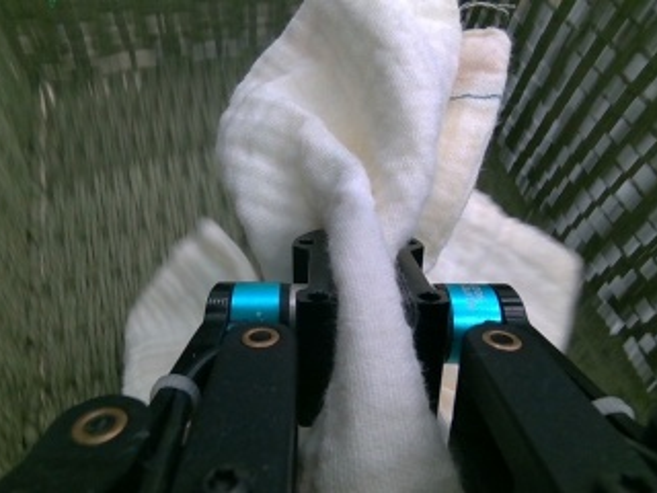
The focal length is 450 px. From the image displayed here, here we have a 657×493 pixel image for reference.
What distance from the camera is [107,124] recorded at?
0.244m

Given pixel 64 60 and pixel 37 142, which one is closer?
pixel 37 142

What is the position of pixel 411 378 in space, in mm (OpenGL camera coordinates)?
(15, -24, -80)

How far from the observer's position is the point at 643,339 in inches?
7.89

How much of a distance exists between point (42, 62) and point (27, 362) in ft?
0.572

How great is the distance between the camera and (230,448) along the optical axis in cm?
5.1

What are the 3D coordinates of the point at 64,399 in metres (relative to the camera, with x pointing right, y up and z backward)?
(-0.107, -0.062, -0.176)

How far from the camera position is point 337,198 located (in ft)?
0.389

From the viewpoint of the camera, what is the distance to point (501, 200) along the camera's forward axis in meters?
0.244

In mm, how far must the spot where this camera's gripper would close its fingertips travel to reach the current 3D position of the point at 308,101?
74

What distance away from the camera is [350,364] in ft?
0.268

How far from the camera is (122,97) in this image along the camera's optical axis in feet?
0.835

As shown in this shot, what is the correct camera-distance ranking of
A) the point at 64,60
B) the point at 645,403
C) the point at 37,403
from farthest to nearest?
the point at 64,60
the point at 645,403
the point at 37,403

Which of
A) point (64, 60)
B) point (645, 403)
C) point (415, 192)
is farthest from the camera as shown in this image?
point (64, 60)

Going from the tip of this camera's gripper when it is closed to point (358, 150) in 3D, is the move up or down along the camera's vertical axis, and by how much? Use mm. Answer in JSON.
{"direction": "up", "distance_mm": 37}

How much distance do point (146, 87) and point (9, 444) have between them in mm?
196

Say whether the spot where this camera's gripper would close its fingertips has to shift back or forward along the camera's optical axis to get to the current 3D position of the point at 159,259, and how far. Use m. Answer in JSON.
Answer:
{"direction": "forward", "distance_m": 0.094}

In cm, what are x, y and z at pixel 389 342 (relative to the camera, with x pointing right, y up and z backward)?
(1.1, -1.8, -8.3)

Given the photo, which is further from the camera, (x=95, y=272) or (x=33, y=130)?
(x=33, y=130)

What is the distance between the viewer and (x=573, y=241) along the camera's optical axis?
0.742ft

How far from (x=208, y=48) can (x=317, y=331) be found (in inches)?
9.75

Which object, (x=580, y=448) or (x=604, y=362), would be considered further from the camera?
(x=604, y=362)

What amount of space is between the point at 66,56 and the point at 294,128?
0.192 meters

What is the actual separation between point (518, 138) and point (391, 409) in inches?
8.53

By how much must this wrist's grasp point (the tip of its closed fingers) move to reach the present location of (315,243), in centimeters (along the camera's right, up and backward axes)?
(-0.8, 0.8, -0.3)

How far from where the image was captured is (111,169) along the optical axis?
23.0 cm

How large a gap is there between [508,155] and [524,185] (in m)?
0.021
